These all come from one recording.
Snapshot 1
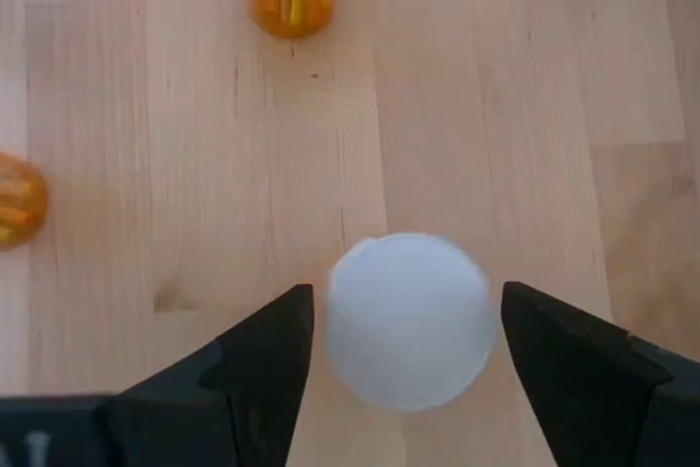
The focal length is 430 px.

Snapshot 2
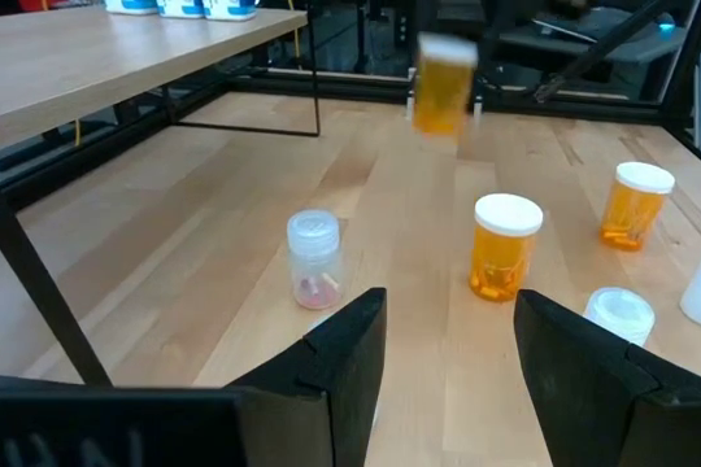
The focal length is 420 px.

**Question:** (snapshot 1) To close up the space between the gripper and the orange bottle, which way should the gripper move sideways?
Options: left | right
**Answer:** left

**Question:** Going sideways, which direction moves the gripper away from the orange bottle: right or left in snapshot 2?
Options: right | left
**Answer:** left

